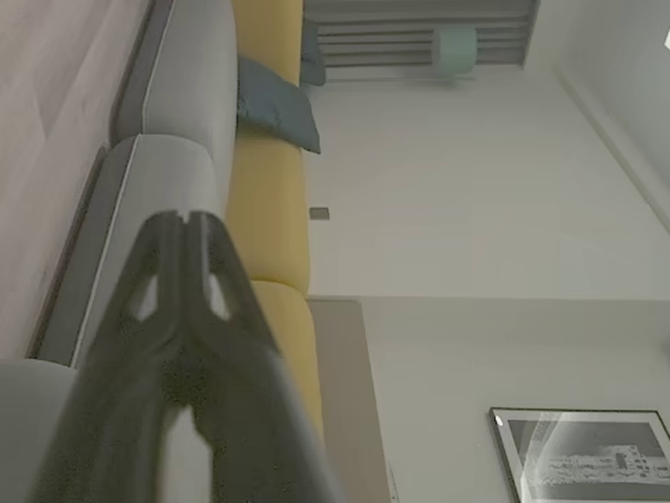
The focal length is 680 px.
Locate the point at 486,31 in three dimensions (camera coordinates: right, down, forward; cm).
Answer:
(96.2, -141.8, 444.6)

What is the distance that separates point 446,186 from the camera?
3.650 m

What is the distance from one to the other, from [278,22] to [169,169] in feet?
5.296

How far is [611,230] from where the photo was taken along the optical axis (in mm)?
3474

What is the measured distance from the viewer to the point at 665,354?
331.4 centimetres

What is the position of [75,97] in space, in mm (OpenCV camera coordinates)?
(-699, -410, 1712)

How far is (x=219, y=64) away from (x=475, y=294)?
1.471 m

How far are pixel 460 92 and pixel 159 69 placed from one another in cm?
254.4

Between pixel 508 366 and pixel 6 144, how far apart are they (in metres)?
2.490

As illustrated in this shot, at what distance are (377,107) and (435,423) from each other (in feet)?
6.601

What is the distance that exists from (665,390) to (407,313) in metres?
1.091

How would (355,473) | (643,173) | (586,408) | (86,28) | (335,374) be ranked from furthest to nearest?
1. (643,173)
2. (586,408)
3. (335,374)
4. (355,473)
5. (86,28)

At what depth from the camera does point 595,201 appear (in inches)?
143.70

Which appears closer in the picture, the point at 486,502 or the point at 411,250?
the point at 486,502

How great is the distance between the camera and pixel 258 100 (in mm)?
3097

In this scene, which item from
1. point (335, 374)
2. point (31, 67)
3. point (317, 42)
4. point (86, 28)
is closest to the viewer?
point (31, 67)

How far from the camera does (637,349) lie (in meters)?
3.334

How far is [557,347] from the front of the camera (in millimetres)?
3291

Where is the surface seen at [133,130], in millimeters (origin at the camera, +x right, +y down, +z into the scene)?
(-645, -381, 2081)

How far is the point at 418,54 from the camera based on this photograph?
4528 millimetres

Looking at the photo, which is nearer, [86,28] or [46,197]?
[46,197]

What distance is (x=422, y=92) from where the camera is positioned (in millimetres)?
4373

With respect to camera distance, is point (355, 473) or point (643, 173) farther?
point (643, 173)
